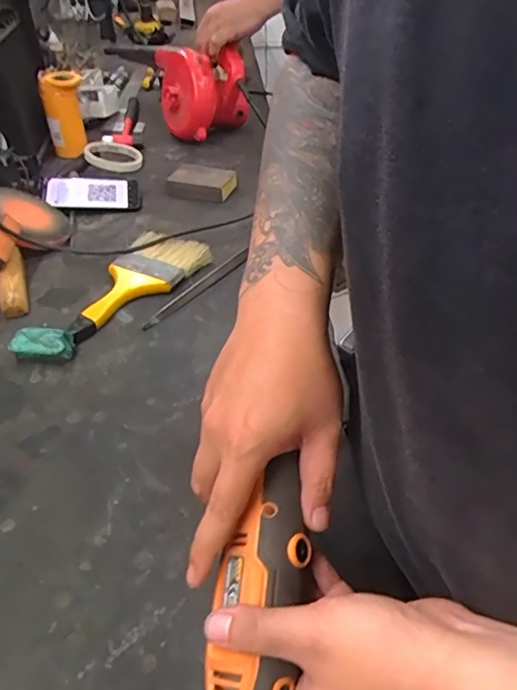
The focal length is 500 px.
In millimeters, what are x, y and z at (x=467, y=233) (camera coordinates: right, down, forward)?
(77, -41, 183)

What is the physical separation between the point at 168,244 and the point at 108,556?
443mm

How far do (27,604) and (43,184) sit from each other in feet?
2.181

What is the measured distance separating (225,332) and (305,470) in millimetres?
339

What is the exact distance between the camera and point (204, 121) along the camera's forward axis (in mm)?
998

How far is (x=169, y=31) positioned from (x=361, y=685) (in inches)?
73.37

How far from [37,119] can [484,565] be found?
117.0 centimetres

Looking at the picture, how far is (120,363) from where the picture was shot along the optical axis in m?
0.582

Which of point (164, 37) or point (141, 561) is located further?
point (164, 37)

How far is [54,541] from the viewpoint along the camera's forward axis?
426 millimetres

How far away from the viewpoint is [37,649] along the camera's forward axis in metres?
0.366

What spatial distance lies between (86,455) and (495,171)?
0.438 m

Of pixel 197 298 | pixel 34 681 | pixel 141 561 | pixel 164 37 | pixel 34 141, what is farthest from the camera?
pixel 164 37

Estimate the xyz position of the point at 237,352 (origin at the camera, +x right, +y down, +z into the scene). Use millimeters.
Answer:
(-13, 5, 308)

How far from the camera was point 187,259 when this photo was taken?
700mm

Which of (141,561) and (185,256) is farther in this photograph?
(185,256)

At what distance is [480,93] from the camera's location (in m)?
0.165

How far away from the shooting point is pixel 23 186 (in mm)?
833

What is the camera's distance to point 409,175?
19.0cm

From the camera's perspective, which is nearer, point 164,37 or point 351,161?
point 351,161

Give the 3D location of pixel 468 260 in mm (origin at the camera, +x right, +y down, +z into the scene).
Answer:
(79, -32, 186)

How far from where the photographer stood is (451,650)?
0.212 metres

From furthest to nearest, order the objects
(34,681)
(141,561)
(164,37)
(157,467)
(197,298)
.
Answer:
1. (164,37)
2. (197,298)
3. (157,467)
4. (141,561)
5. (34,681)
